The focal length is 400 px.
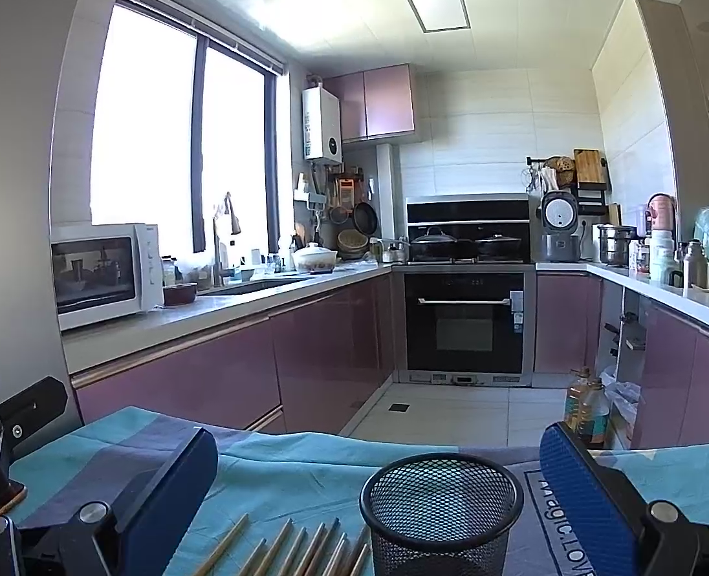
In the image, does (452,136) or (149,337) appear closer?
(149,337)

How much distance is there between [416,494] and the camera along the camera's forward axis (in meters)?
0.206

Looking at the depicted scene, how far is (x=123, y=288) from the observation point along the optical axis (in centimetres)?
88.8

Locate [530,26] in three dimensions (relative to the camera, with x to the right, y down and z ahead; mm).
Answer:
(1004, -1586, 1814)

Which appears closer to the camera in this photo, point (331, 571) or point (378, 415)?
point (331, 571)

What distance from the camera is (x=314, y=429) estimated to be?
1.463 m

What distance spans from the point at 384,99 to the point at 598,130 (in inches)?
61.07

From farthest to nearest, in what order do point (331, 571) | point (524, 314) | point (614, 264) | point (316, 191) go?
point (316, 191) → point (524, 314) → point (614, 264) → point (331, 571)

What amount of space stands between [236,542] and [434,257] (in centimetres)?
233.5

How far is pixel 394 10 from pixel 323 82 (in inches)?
40.63

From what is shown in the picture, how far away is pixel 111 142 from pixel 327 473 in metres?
1.516

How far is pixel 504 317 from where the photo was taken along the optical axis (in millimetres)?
2216

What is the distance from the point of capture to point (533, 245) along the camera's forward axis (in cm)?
246.2

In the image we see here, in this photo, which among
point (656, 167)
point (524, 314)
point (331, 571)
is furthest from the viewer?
point (524, 314)

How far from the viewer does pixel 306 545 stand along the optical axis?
25.6 centimetres

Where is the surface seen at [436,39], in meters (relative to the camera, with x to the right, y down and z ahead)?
(0.484, -1.577, 2.108)

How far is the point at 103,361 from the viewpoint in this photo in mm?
648

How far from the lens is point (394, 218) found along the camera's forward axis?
2865 millimetres

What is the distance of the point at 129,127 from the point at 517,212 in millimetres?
2316

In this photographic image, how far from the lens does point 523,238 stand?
242.6 centimetres

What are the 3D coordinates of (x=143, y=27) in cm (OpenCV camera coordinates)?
(-96.2, -119.5, 132.2)

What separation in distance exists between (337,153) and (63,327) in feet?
7.423
